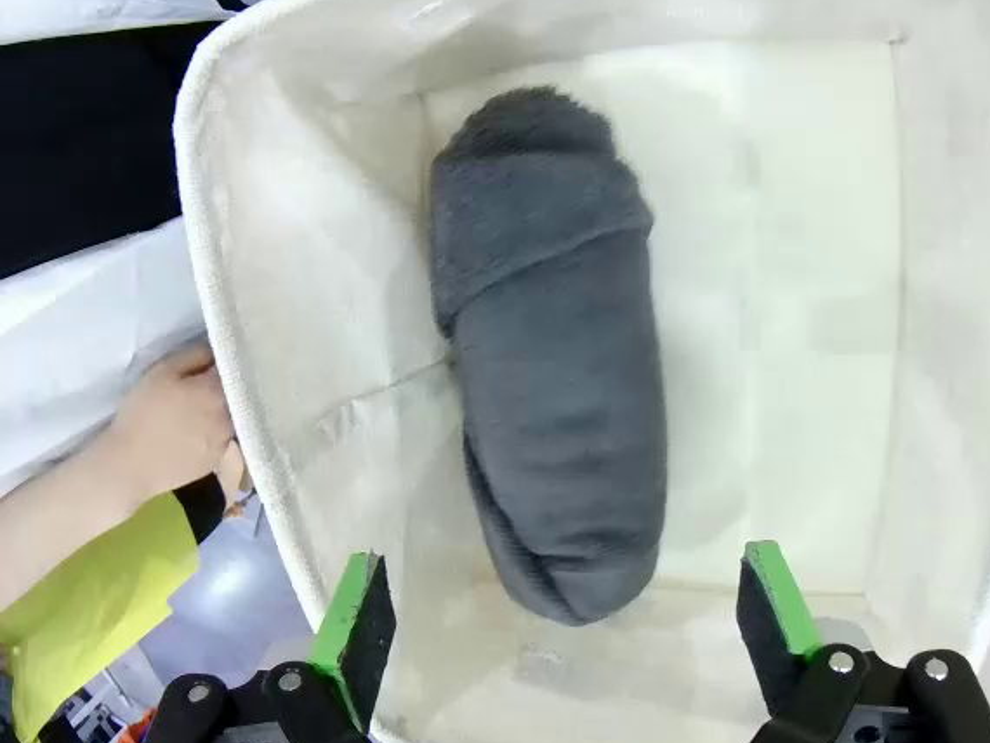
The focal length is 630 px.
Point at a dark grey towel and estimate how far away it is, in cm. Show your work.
Location: (551, 396)
Opposite edges: (453, 363), (658, 349)
Size in the image = sqrt((658 - 453)^2 + (363 - 349)^2) = 205 px
Actual size: about 7.5 cm
Depth = focal length * actual size / size in the image = 630 * 7.5 / 205 = 23.0 cm
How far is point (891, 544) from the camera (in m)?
0.26
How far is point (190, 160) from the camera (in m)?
0.15
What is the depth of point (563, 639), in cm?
29.1
